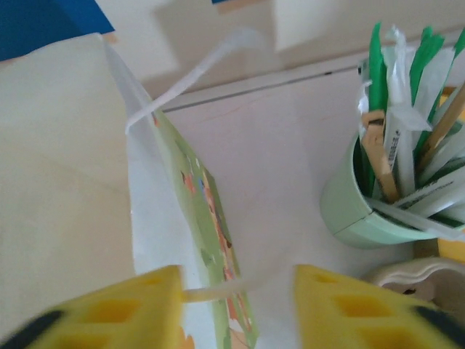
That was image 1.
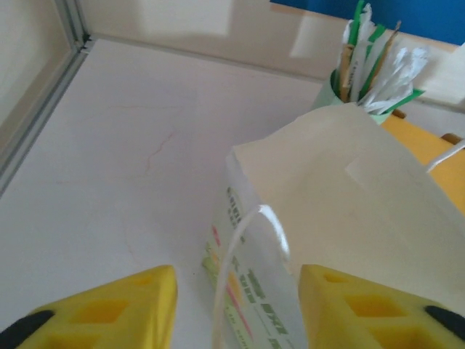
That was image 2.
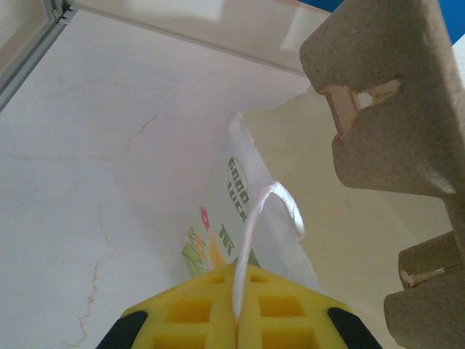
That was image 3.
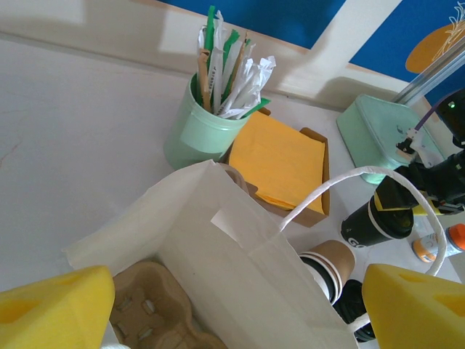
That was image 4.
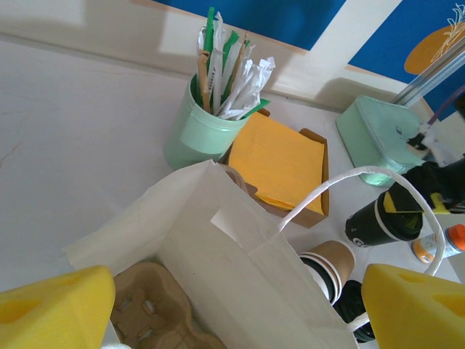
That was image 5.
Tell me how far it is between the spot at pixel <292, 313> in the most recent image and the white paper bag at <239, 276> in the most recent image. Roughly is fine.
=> 6 cm
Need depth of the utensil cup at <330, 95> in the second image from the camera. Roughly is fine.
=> 39 cm
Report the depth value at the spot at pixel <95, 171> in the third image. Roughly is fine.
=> 39 cm
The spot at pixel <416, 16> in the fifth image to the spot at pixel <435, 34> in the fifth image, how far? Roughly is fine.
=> 10 cm
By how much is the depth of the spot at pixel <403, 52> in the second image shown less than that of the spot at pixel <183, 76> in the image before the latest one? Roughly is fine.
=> 32 cm
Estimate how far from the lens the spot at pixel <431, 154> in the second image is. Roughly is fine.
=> 53 cm
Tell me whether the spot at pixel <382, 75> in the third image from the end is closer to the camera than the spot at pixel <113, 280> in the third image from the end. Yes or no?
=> Yes
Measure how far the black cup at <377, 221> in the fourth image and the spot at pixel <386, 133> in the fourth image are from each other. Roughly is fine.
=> 31 cm
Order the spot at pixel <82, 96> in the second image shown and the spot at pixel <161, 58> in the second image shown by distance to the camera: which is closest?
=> The spot at pixel <82, 96> in the second image shown
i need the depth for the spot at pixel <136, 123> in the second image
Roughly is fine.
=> 50 cm
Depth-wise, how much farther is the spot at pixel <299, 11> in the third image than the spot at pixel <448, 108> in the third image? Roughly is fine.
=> 50 cm
